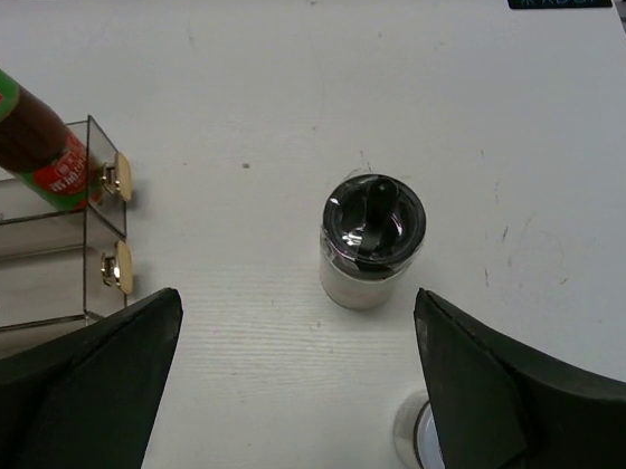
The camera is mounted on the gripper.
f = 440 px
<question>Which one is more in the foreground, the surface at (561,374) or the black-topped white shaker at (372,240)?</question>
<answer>The surface at (561,374).</answer>
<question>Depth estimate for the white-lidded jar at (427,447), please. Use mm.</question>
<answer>225 mm.</answer>
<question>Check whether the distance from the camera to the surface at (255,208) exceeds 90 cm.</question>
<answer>No.</answer>
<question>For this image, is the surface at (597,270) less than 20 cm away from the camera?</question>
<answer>No.</answer>
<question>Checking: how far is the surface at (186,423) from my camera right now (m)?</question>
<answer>0.317 m.</answer>
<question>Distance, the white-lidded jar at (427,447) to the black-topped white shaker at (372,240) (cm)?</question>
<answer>11.5 cm.</answer>
